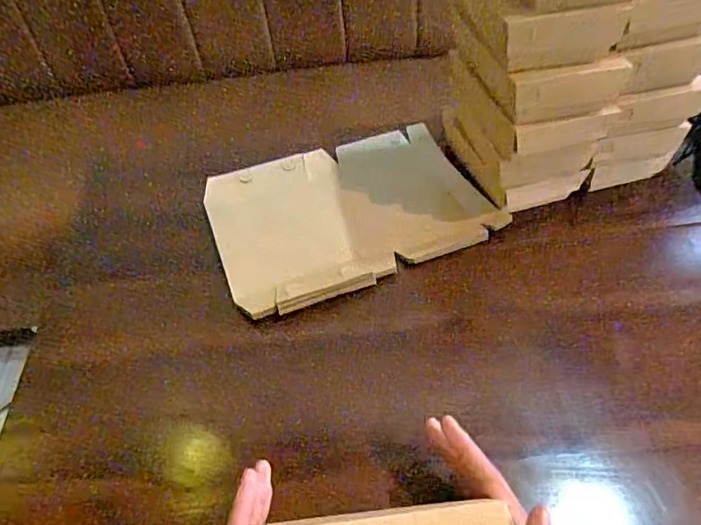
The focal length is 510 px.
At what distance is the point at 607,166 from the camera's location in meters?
0.603

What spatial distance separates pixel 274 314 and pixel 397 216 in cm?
19.8

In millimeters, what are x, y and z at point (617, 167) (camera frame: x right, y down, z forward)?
(320, -114, 610)

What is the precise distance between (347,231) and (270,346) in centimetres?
16.6

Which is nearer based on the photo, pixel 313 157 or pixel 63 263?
pixel 63 263

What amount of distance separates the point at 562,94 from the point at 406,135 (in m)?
0.240

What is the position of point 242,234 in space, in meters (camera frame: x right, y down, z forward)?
(-0.129, -0.033, 0.609)

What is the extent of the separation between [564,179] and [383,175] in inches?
8.70

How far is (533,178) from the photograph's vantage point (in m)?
0.576

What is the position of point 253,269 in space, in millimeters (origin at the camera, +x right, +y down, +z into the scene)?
(-108, 7, 567)

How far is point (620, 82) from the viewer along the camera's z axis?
0.478 meters

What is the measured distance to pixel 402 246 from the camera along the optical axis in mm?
586

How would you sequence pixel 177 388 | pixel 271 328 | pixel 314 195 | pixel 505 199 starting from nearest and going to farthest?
1. pixel 177 388
2. pixel 271 328
3. pixel 505 199
4. pixel 314 195

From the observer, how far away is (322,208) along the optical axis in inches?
25.11

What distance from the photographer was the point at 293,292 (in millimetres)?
542

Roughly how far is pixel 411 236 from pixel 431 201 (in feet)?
0.223

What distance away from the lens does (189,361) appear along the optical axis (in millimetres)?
497

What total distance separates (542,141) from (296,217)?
0.970ft

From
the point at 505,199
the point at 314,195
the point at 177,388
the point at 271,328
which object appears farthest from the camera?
the point at 314,195

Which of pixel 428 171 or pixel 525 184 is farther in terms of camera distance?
pixel 428 171

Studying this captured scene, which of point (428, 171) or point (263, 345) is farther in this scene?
point (428, 171)

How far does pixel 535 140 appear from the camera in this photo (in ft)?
1.802

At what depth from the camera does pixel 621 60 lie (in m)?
0.466
